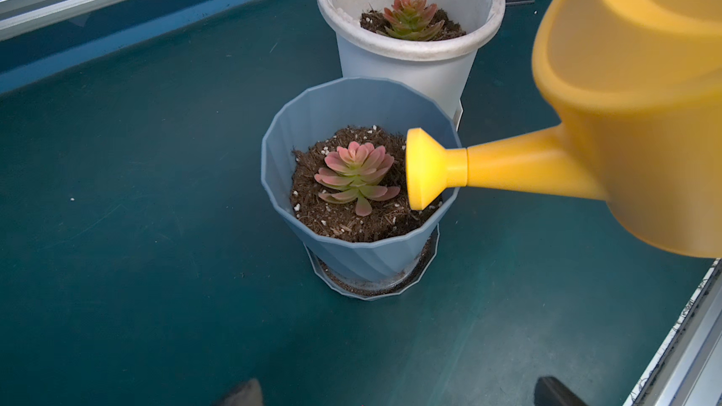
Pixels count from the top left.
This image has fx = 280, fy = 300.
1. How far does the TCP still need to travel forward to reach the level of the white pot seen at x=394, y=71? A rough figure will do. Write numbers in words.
Twenty centimetres
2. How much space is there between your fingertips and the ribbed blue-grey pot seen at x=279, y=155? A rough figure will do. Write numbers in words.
Seventeen centimetres
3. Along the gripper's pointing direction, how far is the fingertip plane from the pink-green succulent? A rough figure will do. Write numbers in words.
Fourteen centimetres
